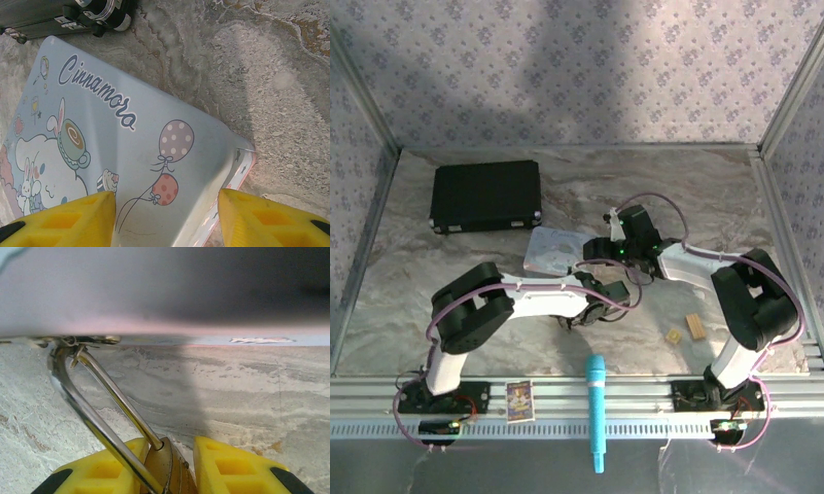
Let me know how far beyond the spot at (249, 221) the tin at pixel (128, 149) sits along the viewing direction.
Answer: 0.034 meters
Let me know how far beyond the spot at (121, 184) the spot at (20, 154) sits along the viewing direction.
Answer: 0.053 meters
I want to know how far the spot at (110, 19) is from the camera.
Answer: 0.199 meters
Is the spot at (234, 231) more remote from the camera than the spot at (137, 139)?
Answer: no
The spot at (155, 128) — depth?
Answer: 0.094 meters
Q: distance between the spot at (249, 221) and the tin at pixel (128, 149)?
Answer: 0.059 meters
